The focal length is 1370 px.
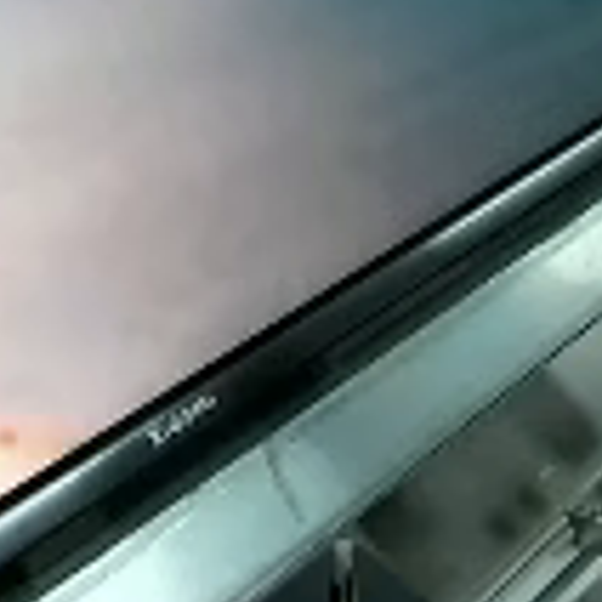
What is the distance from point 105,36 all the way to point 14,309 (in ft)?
0.311

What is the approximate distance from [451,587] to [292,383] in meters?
0.095

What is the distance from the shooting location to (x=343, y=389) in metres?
0.469

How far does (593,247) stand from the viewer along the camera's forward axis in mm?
565

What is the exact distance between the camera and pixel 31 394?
0.401 m

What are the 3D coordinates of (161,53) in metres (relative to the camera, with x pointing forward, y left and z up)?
(0.449, 0.045, 0.080)

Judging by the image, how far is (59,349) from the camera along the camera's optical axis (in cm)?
40.9

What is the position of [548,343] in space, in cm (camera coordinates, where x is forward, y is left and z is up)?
(53.7, -9.8, -1.7)

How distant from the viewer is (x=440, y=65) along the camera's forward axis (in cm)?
52.9

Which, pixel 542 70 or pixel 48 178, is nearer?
pixel 48 178

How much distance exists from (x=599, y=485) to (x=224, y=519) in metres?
0.169

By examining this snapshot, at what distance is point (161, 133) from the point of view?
44.4cm

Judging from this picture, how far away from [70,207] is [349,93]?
127mm

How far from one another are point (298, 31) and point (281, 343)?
112 mm

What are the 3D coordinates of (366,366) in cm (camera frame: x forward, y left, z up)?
(47.9, -2.3, -2.3)

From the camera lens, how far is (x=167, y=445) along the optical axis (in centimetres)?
43.7

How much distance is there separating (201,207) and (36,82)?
0.066m

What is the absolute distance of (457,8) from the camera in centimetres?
54.1

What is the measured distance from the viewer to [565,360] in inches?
21.37
